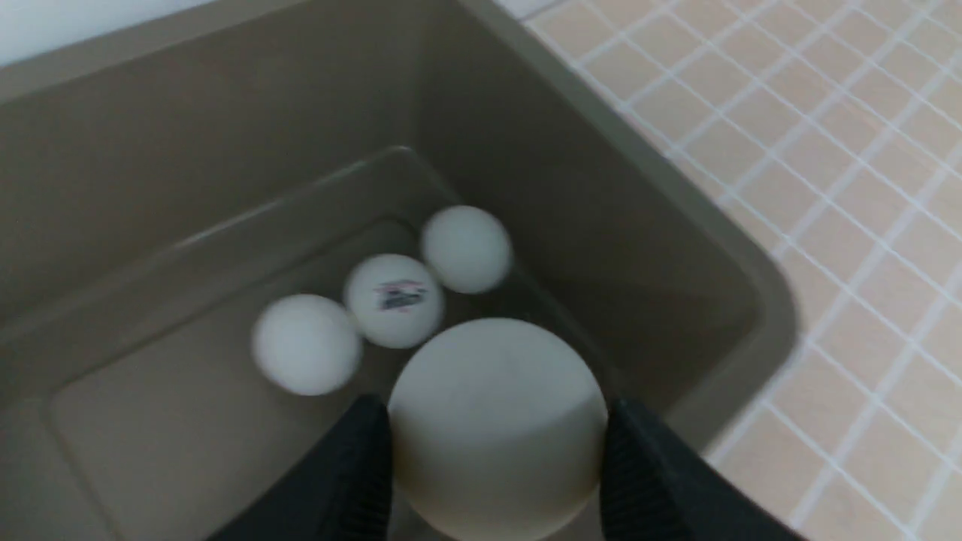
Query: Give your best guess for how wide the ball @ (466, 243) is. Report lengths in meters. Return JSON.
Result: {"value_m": 0.04}
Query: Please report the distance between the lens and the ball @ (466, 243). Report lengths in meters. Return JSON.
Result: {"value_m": 0.30}
